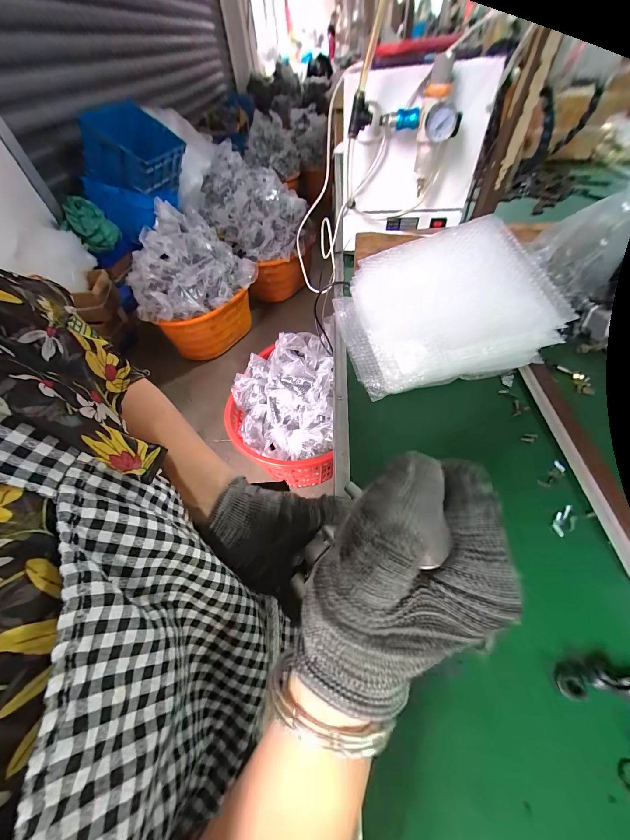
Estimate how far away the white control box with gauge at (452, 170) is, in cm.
50.9
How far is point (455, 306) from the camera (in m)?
0.34
